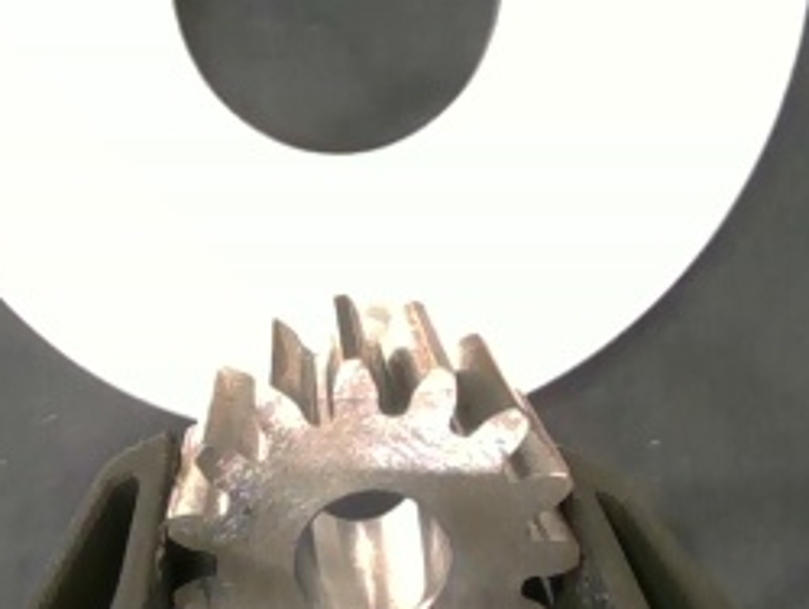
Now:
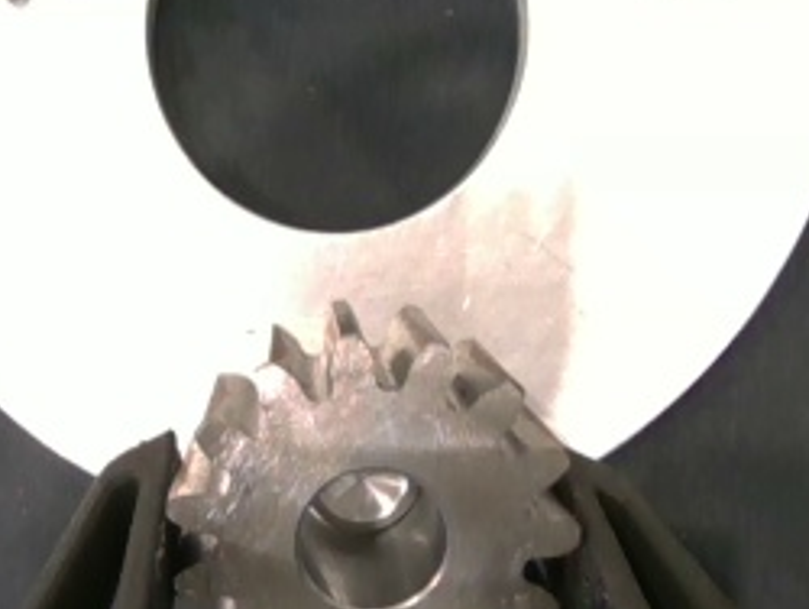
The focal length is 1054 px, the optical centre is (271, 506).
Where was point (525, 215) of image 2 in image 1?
[507, 139]
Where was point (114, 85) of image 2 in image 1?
[138, 19]
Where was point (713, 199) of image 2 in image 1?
[678, 125]
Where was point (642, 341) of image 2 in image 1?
[614, 256]
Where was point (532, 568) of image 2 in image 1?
on the gripper
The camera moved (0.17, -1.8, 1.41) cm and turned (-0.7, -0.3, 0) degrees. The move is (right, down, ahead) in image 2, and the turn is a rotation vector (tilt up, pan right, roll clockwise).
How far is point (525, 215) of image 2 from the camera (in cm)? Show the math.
In image 1: (507, 139)
Lens distortion: small
With the camera's turn undone = (507, 139) rotated by (0.7, 0.3, 0) degrees = (514, 124)
Disparity in y = 124 − 215 = -91 px
Pixels from centre = 124 − 506 = -382 px
Depth = (focal length × move down − pixels from centre × move ahead) / disparity = (1054 × (-1.8) − (-382) × 1.41) / (-91) = (-1897.2 − (-538.62)) / (-91) = -1358.58 / (-91) = 14.9 cm
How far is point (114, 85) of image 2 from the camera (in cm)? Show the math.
In image 1: (138, 19)
Lens distortion: small
With the camera's turn undone = (138, 19) rotated by (0.7, 0.3, 0) degrees = (143, 4)
Disparity in y = 4 − 85 = -81 px
Pixels from centre = 4 − 506 = -502 px
Depth = (focal length × move down − pixels from centre × move ahead) / disparity = (1054 × (-1.8) − (-502) × 1.41) / (-81) = (-1897.2 − (-707.82)) / (-81) = -1189.38 / (-81) = 14.7 cm
